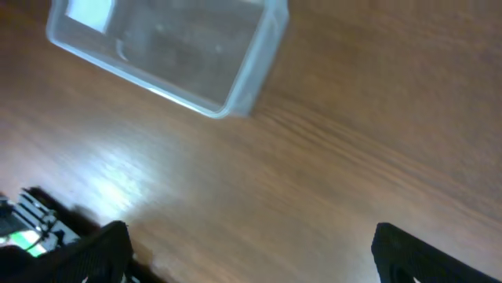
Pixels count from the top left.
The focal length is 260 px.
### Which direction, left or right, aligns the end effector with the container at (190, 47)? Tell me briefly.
The container? left.

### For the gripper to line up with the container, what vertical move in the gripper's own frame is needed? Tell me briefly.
Looks like 38 mm up.

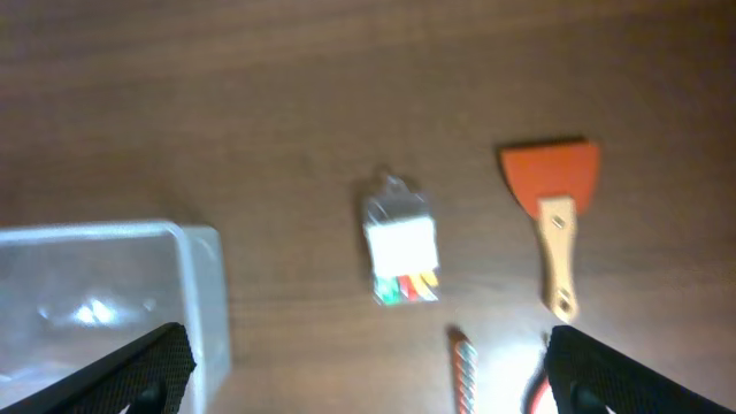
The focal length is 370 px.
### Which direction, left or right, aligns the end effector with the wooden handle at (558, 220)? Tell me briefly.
The wooden handle? right.

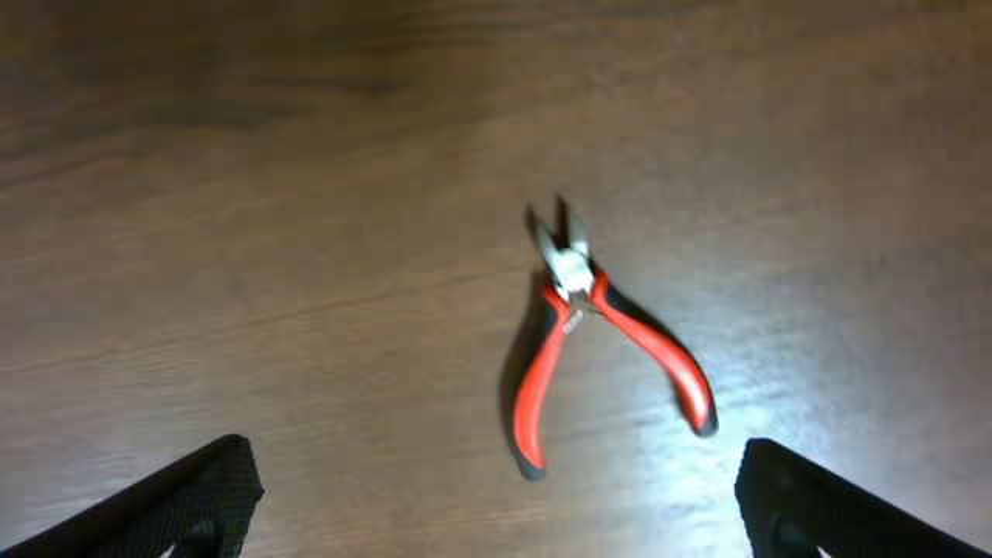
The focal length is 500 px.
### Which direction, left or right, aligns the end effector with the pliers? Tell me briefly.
The pliers? right.

